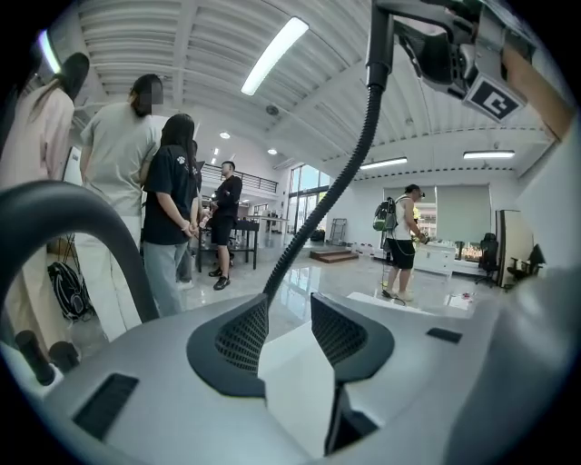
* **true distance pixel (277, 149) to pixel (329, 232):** 3.64m
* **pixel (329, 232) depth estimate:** 5.31m
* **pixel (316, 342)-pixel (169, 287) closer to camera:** pixel (316, 342)
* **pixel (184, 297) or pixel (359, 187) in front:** pixel (184, 297)
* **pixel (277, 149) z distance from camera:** 2.79m
